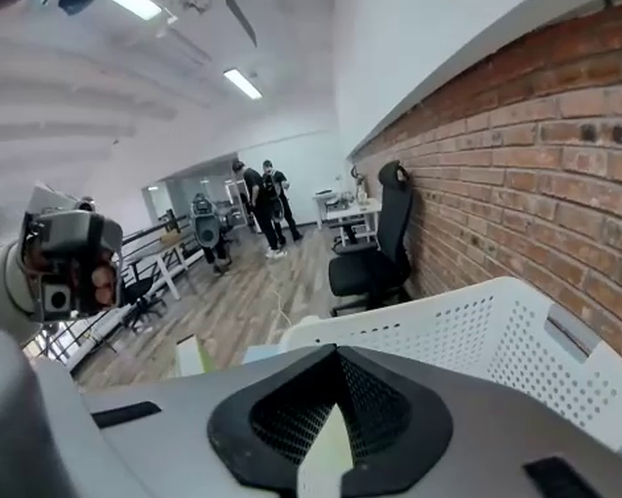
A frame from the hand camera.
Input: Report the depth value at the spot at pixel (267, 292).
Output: Depth: 2.36 m.
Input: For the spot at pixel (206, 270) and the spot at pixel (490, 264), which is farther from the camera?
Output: Looks like the spot at pixel (206, 270).
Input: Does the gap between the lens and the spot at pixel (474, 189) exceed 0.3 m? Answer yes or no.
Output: yes
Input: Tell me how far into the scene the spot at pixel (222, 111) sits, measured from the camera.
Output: I'd say 3.83 m.
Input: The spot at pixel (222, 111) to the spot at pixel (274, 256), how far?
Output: Around 3.50 m, point to point.
